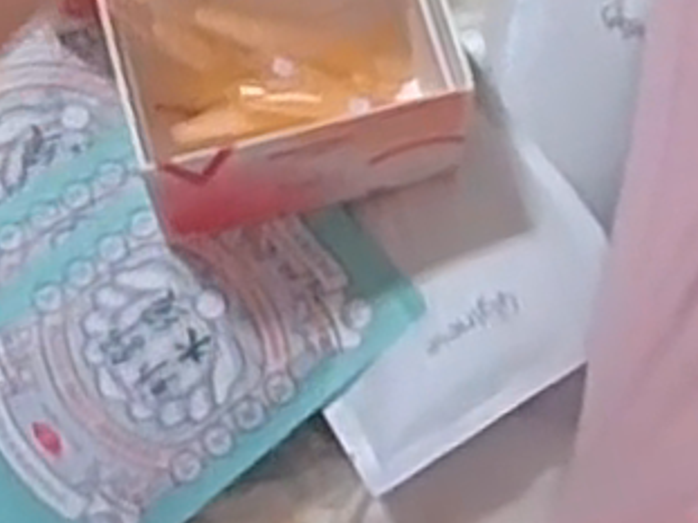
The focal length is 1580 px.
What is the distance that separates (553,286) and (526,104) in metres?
0.08

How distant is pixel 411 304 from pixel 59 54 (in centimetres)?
16.7

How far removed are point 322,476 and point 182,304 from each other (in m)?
0.09

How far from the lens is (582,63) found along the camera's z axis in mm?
617

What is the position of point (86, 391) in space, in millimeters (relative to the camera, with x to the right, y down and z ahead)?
(-95, 47, 584)

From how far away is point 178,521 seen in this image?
580 mm

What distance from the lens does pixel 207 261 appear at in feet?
1.95

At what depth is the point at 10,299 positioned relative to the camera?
593 mm

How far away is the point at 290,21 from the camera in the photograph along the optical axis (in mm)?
583

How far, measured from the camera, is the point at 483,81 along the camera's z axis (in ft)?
2.04

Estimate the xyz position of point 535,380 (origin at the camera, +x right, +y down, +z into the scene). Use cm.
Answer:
(6.9, 4.4, 58.4)

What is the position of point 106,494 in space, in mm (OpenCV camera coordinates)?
(-87, 83, 577)

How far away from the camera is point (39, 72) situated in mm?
614

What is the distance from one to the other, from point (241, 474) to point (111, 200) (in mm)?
114

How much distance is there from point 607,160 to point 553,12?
6.4 cm

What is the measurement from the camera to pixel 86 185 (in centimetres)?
60.3

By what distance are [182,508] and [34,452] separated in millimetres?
57

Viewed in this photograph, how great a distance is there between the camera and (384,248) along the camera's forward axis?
0.60 m
